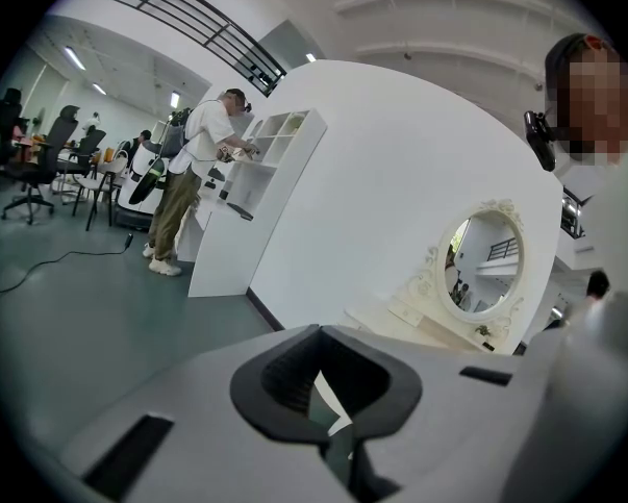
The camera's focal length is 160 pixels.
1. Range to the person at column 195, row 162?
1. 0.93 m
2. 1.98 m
1.
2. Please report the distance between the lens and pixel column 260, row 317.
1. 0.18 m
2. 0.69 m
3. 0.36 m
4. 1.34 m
4.
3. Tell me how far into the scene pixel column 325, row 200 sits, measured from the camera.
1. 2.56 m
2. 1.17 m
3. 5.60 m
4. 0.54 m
2.
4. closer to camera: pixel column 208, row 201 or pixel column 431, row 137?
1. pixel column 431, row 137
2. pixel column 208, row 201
1.
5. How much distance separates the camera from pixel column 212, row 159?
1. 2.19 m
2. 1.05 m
2.
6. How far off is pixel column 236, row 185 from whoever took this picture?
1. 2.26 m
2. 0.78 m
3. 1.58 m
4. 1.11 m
3.
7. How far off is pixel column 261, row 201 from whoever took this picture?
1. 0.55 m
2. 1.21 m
2.
